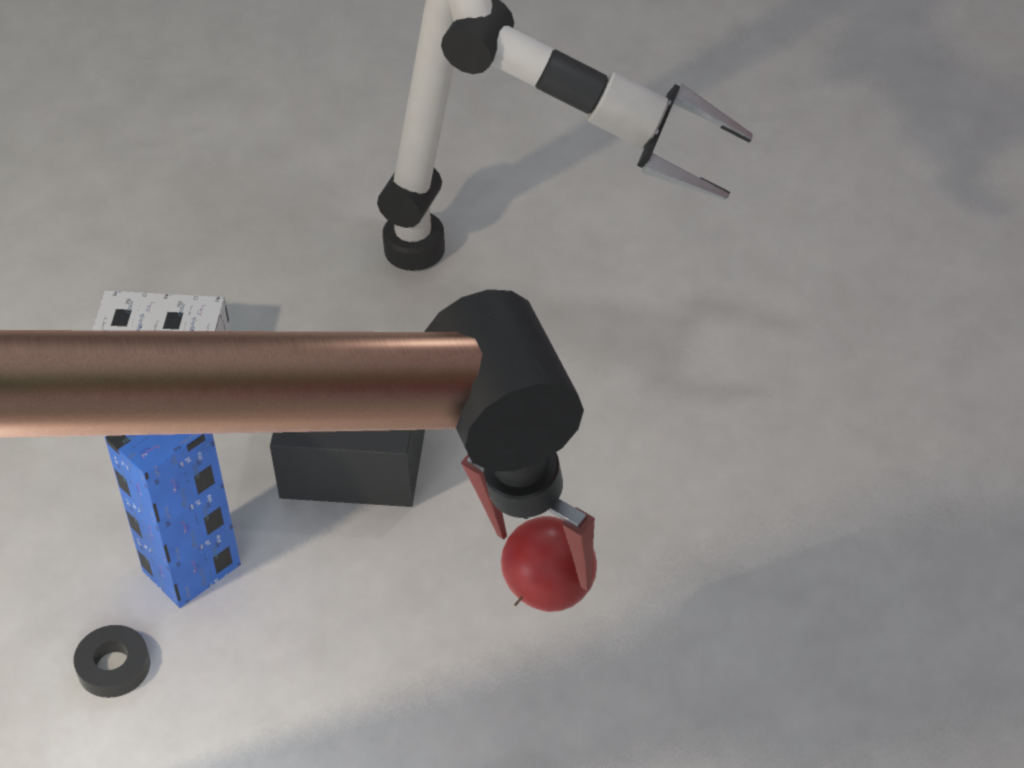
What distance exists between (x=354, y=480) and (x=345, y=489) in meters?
0.02

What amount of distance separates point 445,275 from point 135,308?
345 millimetres

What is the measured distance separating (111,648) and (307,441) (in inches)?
10.64

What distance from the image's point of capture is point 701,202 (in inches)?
88.52

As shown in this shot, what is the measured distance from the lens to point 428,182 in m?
2.11

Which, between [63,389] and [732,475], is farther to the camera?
[732,475]

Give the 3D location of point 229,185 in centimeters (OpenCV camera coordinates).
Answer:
(-32.7, -23.0, 228.5)

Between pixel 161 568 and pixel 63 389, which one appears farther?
pixel 161 568

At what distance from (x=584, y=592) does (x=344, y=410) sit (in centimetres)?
39.0

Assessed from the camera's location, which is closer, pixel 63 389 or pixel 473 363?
pixel 63 389

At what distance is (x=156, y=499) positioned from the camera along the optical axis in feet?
5.82

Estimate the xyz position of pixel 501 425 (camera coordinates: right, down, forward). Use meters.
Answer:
(-0.008, 0.030, 1.430)

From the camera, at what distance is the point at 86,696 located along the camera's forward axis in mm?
1836

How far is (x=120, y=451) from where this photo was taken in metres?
1.76

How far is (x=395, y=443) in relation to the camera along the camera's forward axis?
1.92m

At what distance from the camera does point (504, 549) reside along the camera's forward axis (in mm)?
1703

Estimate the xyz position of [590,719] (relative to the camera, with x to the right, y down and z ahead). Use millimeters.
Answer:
(72, 307, 1807)

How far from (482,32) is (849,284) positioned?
1.800 ft

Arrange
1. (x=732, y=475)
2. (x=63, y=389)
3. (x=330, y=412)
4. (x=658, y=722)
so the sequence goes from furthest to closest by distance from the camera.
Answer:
(x=732, y=475) → (x=658, y=722) → (x=330, y=412) → (x=63, y=389)

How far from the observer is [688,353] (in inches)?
82.59

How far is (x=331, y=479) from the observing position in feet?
6.40

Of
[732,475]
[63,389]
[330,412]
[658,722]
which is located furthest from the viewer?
[732,475]

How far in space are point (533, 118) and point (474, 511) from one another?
58.9cm
